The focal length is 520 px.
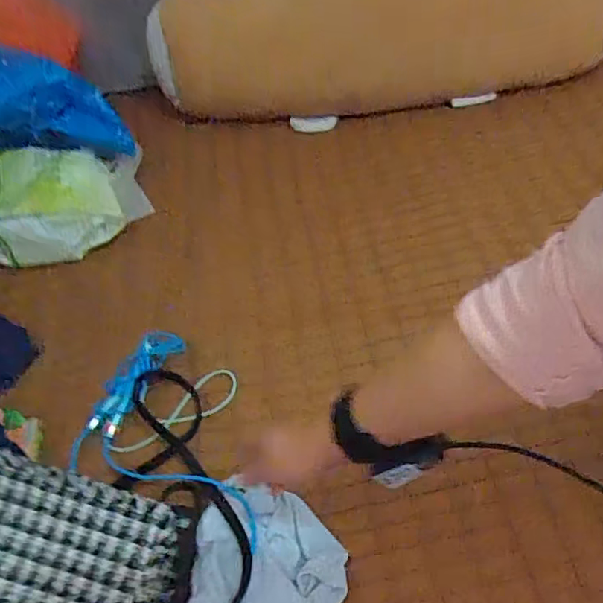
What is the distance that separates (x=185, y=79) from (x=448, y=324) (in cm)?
110.8

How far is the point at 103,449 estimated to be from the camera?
30.03 inches

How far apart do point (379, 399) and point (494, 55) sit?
126.8cm

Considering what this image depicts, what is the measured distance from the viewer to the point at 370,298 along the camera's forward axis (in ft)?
2.801

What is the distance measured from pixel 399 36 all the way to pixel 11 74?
2.873 ft

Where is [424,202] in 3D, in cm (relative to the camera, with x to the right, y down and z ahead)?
(23.8, -18.0, 98.5)

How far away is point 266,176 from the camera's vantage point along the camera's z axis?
1096 mm

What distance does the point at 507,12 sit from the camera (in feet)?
4.545

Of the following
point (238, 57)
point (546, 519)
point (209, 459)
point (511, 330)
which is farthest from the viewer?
point (238, 57)

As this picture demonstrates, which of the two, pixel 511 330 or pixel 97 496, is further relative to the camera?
pixel 97 496

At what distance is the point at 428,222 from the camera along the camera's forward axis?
3.163 ft

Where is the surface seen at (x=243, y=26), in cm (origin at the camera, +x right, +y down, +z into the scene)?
(-11.5, -63.9, 140.9)

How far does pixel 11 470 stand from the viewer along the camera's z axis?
0.638m

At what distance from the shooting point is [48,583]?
22.95 inches

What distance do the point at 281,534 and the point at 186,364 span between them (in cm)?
31.2

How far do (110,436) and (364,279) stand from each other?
45.4 cm

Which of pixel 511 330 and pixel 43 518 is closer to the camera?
pixel 511 330

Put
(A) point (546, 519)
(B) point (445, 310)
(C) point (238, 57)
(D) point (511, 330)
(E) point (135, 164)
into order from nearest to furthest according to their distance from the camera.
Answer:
(D) point (511, 330), (A) point (546, 519), (B) point (445, 310), (E) point (135, 164), (C) point (238, 57)

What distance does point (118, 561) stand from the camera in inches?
22.53

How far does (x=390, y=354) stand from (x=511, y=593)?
1.261ft

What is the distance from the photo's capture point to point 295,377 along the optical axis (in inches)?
31.44

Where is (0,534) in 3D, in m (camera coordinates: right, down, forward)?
(-0.330, 0.267, 0.616)
